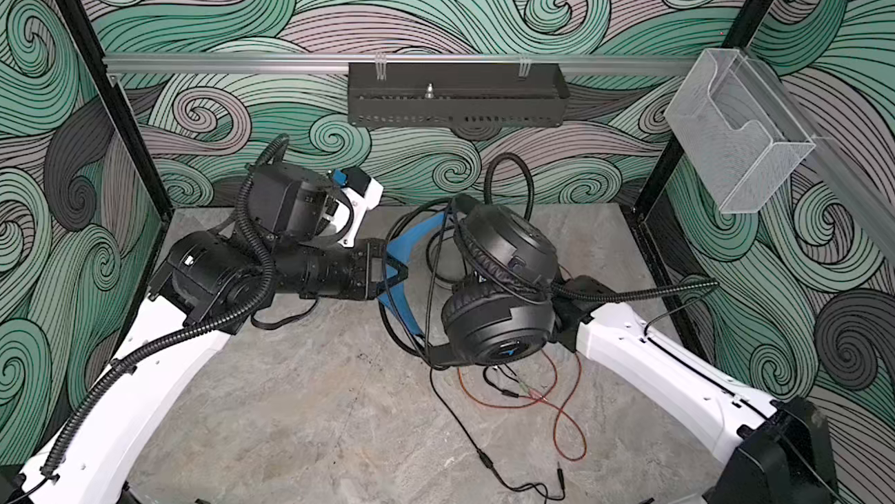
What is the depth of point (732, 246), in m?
0.980
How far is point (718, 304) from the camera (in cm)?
102.2
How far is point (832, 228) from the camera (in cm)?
76.5
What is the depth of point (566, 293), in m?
0.587
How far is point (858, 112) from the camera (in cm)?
72.5
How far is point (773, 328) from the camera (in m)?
0.880
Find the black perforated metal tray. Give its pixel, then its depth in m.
(461, 94), 0.983 m
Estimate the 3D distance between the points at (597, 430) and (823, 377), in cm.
34.7
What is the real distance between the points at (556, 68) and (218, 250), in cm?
80.0
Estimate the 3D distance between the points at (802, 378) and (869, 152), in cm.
36.5
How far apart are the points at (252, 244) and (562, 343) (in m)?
0.382
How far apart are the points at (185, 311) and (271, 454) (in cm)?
55.1
